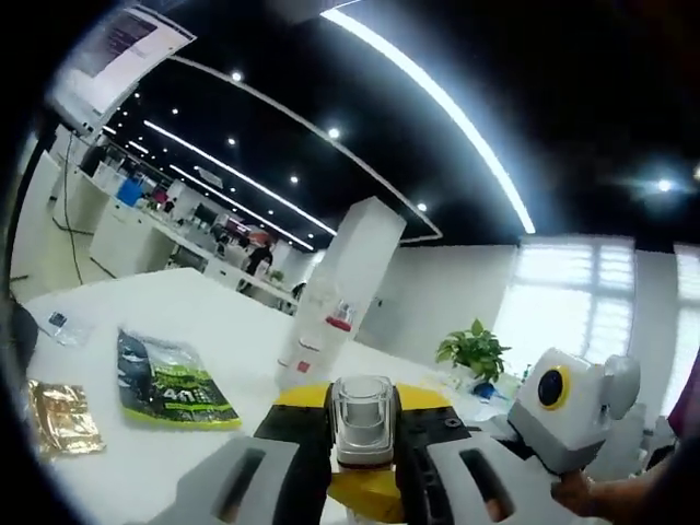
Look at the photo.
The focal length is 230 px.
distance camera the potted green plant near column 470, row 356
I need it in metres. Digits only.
1.0
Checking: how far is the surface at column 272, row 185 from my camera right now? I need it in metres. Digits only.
4.2
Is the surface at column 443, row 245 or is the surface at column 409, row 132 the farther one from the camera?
surface at column 443, row 245
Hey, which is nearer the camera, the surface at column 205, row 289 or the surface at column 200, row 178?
surface at column 205, row 289
